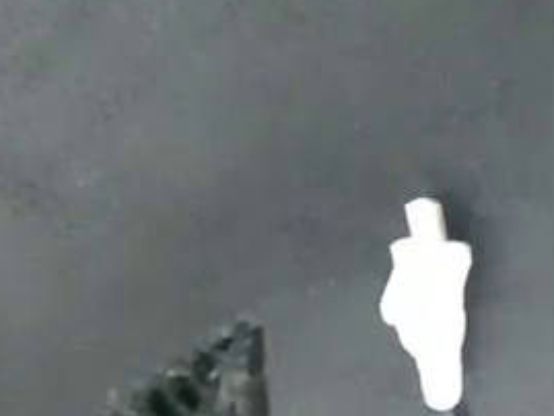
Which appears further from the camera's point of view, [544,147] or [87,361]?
[87,361]

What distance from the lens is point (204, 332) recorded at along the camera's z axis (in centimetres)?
21.8

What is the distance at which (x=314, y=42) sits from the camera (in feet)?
0.608

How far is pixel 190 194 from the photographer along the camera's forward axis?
0.202 m

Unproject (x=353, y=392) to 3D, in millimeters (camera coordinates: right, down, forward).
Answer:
(18, 44, 221)

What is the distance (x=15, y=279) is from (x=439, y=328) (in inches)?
3.77

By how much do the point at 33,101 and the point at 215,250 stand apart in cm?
4.9

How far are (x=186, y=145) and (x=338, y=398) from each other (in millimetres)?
72

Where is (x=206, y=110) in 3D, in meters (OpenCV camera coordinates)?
(-0.014, -0.020, 0.194)

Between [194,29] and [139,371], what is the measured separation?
8.4 cm

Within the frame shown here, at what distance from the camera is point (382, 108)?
0.623ft

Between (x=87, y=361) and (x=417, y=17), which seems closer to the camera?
(x=417, y=17)

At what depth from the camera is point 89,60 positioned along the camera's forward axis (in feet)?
0.628

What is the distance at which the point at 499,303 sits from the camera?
207mm

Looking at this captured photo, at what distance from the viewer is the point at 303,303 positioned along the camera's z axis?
0.212 meters

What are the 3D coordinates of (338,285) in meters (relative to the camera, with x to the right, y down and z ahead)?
(0.014, 0.017, 0.209)

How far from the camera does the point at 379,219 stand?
7.90 inches

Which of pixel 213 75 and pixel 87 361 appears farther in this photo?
pixel 87 361

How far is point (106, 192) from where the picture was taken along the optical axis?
0.670 ft

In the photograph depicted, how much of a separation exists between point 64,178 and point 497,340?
10.3 cm
